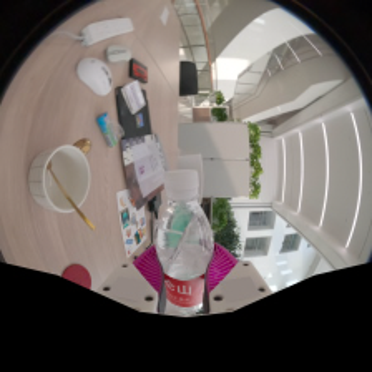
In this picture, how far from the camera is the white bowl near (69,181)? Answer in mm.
159
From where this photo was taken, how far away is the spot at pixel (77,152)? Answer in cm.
14.9
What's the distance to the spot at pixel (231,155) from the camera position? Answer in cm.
270.9
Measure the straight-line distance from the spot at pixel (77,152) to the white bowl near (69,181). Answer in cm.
4.8
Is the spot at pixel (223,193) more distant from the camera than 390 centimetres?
Nope
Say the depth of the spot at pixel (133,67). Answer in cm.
30.7
